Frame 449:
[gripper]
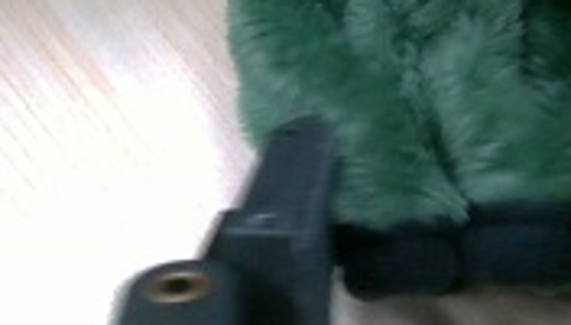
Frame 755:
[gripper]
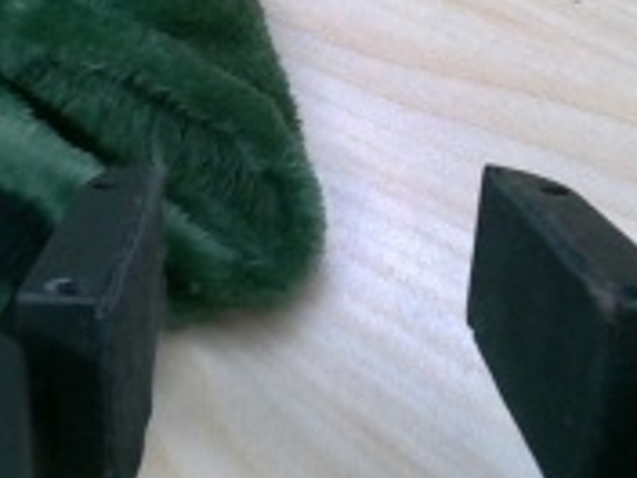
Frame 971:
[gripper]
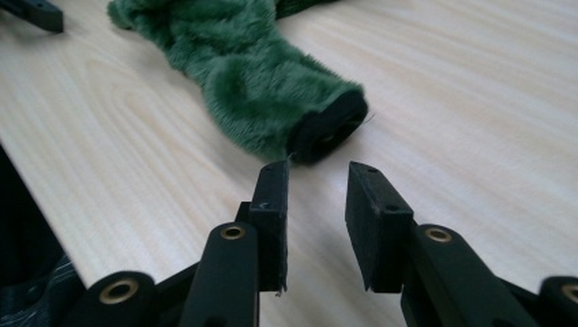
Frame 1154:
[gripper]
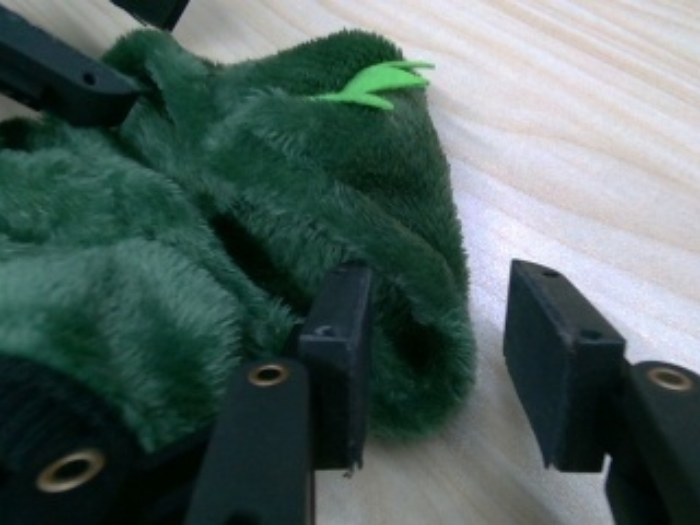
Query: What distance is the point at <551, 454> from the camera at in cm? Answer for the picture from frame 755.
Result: The point at <551, 454> appears at a camera distance of 8.2 cm.
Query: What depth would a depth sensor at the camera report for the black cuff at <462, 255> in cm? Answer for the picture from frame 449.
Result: From where the picture was taken, the black cuff at <462, 255> is about 8.4 cm away.
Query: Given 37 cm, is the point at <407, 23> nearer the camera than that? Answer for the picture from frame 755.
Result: yes
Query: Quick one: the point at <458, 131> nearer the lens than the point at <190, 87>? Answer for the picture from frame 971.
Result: yes
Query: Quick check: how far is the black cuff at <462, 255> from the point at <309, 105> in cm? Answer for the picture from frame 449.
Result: The vector from the black cuff at <462, 255> to the point at <309, 105> has a length of 2.7 cm.
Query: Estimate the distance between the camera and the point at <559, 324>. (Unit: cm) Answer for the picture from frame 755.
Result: From the lens, the point at <559, 324> is about 7.9 cm away.
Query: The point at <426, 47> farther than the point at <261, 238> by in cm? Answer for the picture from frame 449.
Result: The point at <426, 47> is farther from the camera than the point at <261, 238> by 3.2 cm.
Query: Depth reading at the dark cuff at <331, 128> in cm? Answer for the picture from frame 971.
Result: The scene depth at the dark cuff at <331, 128> is 12.8 cm.
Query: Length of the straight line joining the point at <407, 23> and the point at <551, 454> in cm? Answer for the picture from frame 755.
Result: The distance of the point at <407, 23> from the point at <551, 454> is about 13.9 cm.
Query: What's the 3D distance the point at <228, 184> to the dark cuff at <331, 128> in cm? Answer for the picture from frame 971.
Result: The distance of the point at <228, 184> from the dark cuff at <331, 128> is about 5.7 cm.
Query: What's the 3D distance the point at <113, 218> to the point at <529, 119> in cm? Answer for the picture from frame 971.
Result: As the crow flies, the point at <113, 218> to the point at <529, 119> is 20.8 cm.
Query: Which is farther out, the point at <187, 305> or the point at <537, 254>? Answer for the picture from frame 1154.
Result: Of the point at <187, 305> and the point at <537, 254>, the one with the larger depth is the point at <537, 254>.
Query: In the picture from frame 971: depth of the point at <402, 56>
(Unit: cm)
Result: The point at <402, 56> lies at roughly 17.2 cm from the camera.
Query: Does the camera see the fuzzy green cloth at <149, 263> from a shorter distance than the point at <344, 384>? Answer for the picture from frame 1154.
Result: no
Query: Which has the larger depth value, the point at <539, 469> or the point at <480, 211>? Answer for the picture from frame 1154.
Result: Given the point at <539, 469> and the point at <480, 211>, the farther one from the lens is the point at <480, 211>.
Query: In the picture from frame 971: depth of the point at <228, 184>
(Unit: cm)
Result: The range from the camera to the point at <228, 184> is 14.5 cm.
